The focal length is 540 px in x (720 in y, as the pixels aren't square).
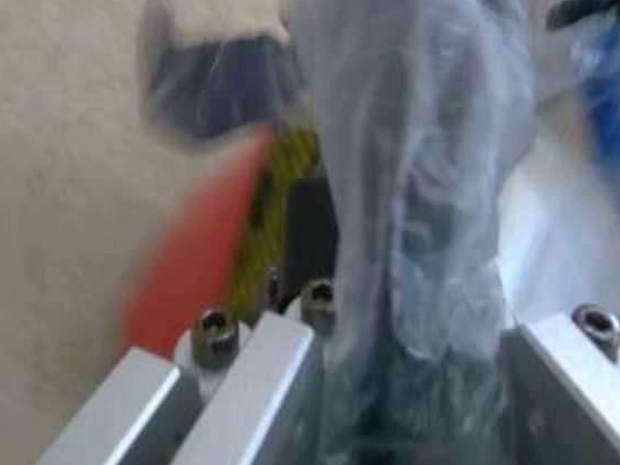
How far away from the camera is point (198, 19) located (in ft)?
1.658

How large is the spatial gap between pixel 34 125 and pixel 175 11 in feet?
0.494

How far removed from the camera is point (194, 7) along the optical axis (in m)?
0.506

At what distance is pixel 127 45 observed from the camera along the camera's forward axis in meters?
0.466

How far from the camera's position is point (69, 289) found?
39.7 cm

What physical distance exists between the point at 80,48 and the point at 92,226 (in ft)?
0.391

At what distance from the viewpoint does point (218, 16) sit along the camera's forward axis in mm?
516

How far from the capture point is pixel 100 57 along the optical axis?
1.482 feet

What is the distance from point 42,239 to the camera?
0.397 metres

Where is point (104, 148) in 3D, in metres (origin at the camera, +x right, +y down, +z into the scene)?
(-0.165, -0.051, 0.434)

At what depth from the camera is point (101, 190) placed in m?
0.425

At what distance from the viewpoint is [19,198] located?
39.7 cm

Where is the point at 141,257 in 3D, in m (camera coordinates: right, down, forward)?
(-0.131, 0.014, 0.426)

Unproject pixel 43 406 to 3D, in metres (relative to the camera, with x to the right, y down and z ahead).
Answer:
(-0.178, 0.087, 0.373)
